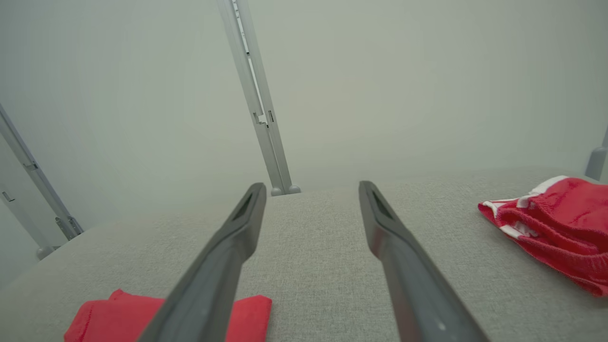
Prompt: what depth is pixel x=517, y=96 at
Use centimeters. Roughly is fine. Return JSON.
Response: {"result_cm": 62}

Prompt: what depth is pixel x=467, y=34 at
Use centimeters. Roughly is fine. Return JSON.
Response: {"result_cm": 58}

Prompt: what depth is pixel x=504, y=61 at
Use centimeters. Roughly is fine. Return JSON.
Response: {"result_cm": 59}

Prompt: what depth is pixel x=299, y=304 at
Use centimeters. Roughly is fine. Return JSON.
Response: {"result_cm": 24}

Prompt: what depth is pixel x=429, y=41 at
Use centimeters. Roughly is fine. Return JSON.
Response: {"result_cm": 59}

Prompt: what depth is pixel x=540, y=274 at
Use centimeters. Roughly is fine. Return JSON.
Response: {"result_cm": 22}

